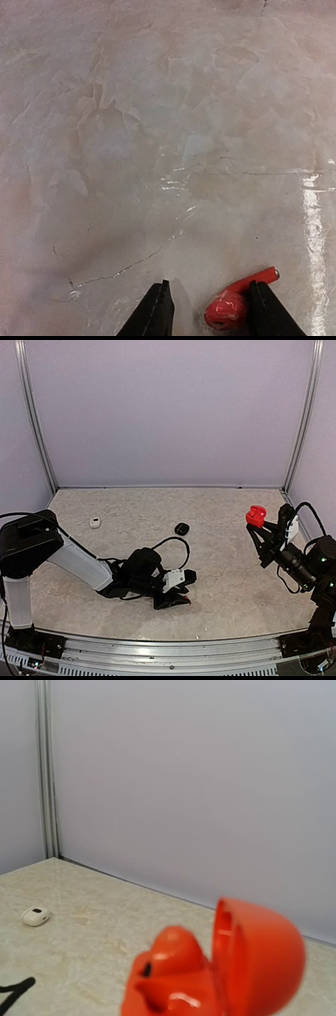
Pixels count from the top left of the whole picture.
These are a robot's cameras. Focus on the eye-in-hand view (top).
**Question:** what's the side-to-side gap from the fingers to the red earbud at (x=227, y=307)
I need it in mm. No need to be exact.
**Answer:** 7 mm right or so.

